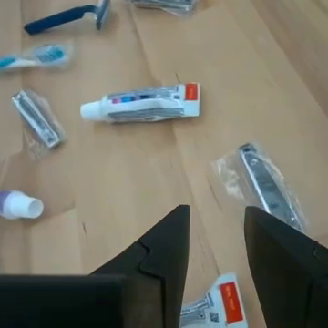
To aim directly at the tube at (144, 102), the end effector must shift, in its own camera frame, up.
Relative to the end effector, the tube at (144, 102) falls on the left.
